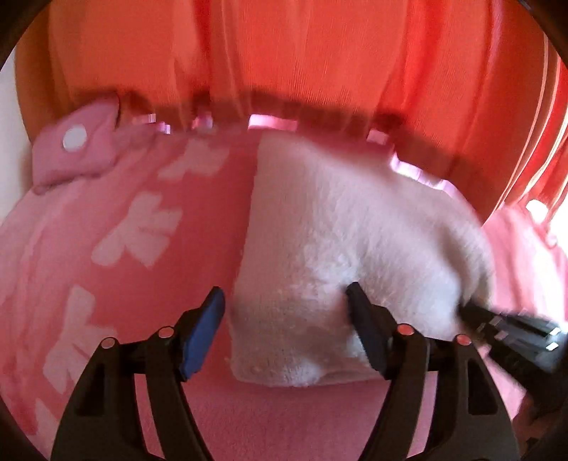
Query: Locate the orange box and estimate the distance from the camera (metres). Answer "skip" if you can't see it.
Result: skip
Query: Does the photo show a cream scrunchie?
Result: No
